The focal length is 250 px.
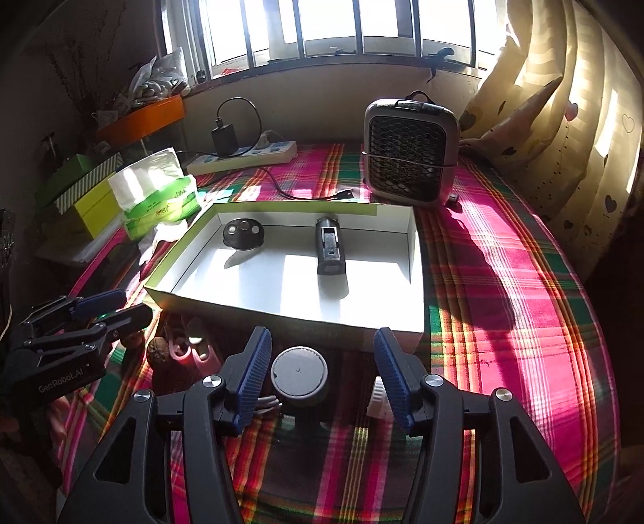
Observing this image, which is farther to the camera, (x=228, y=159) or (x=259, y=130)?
(x=259, y=130)

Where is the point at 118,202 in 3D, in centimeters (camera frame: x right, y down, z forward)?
(-31.3, -10.6, 28.2)

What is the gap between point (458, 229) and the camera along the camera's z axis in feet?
0.855

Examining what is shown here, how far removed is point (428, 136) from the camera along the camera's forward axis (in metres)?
0.223

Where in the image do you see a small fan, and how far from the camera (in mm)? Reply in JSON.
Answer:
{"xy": [411, 153], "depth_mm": 247}

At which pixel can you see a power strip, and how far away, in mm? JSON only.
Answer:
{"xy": [246, 155], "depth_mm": 452}

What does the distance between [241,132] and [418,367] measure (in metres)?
0.694

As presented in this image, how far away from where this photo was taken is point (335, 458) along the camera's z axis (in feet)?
0.400

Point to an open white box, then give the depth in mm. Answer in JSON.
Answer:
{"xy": [282, 278], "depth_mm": 231}

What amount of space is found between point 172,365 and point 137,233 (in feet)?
0.793

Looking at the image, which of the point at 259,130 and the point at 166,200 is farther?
the point at 259,130

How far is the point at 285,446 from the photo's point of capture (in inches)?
5.11

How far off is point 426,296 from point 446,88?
1.720 ft

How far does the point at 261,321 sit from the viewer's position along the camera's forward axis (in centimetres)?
17.1

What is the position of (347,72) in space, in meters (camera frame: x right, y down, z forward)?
(0.064, -0.456, 0.434)

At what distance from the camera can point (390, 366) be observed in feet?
0.293

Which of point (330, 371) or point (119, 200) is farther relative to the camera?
point (119, 200)

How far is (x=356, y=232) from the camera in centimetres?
26.7

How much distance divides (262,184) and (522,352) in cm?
41.5

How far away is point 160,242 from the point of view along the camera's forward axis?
0.301 m
